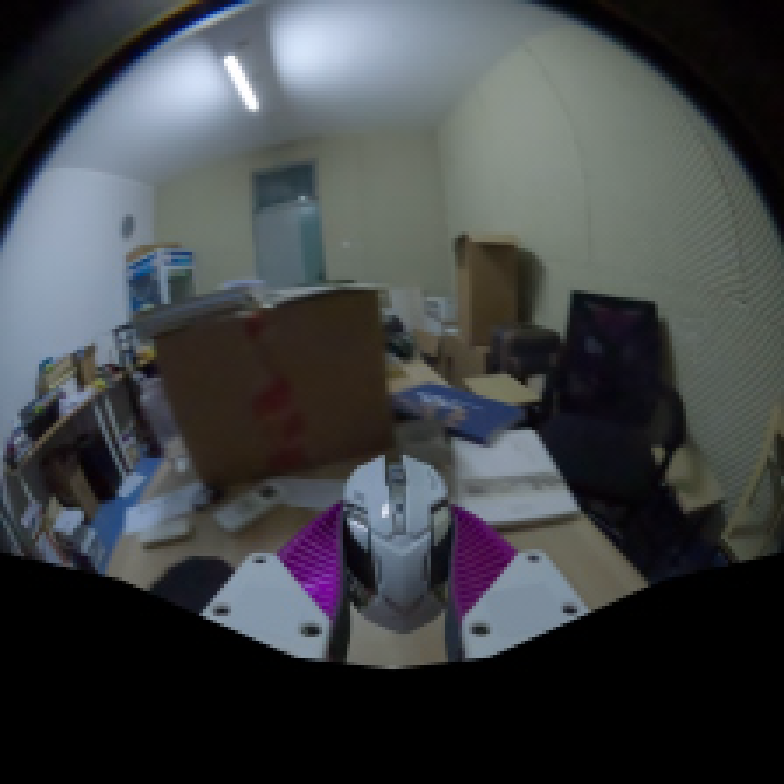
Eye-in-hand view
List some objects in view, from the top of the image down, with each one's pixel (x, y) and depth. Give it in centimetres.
- large cardboard box: [488, 267], 192.0 cm
- large cardboard box: [460, 362], 241.9 cm
- large cardboard box: [288, 383], 49.3 cm
- clear plastic bottle: [155, 407], 50.5 cm
- blue book: [463, 414], 65.4 cm
- black office chair: [614, 428], 101.3 cm
- white book: [512, 481], 44.9 cm
- white paper sheet: [316, 495], 49.1 cm
- white paper sheet: [180, 502], 46.5 cm
- cluttered wooden desk: [589, 561], 28.5 cm
- black round object: [190, 586], 28.7 cm

